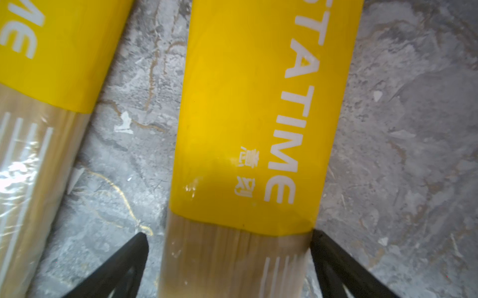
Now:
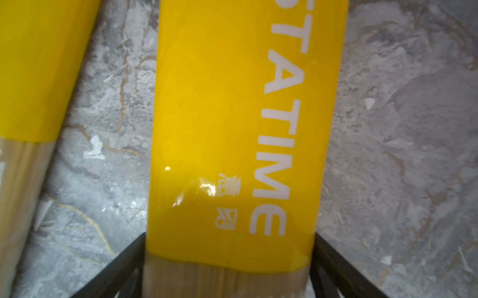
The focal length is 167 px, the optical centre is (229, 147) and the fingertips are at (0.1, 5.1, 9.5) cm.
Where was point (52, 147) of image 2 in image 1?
[88, 119]
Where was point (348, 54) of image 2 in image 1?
[360, 48]
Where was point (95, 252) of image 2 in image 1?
[119, 217]
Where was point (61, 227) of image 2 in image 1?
[91, 192]
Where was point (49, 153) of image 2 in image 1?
[85, 125]
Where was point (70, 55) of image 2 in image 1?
[110, 37]
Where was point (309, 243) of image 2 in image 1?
[313, 213]
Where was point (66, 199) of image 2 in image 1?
[96, 167]
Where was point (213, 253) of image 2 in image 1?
[230, 217]
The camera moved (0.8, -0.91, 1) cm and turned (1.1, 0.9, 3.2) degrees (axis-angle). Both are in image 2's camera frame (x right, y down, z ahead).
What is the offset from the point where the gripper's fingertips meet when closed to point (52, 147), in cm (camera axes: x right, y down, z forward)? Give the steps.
In image 1: (88, 119)
Lens distortion: small
Corrected for the turn = (88, 119) rotated by (-1.1, -0.9, -3.2) degrees = (83, 130)
Disparity in x = 83 − 52 = 31 px
Pixels from centre = 83 − 229 = -146 px
Depth = (focal length × move right − pixels from centre × move ahead) / disparity = (167 × 0.8 − (-146) × 1) / 31 = (133.6 − (-146)) / 31 = 279.6 / 31 = 9.0 cm
Right of the camera = (x − centre x) × depth / focal length = (52 − 229) × 9.0 / 167 = -9.5 cm
Down from the camera = (y − centre y) × depth / focal length = (147 − 147) × 9.0 / 167 = 0.0 cm
Offset = (right, down, depth) − fingertips = (-9.5, 0.0, 9.0) − (0.1, 5.1, 9.5) = (-9.6, -5.1, -0.5) cm
Between the fingers? no
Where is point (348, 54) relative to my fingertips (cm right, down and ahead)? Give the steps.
In image 1: (360, 48)
Lens distortion: small
Corrected for the turn = (360, 48) rotated by (-1.1, -0.9, -3.2) degrees = (349, 47)
Disparity in y = 47 − 54 = -7 px, too small to triangulate
Depth ≈ 9.1 cm
Right of the camera ≈ 6.5 cm
Down from the camera ≈ -4.7 cm
Offset = (right, down, depth) − fingertips = (6.5, -4.7, 9.1) − (0.1, 5.1, 9.5) = (6.4, -9.8, -0.4) cm
Between the fingers? no
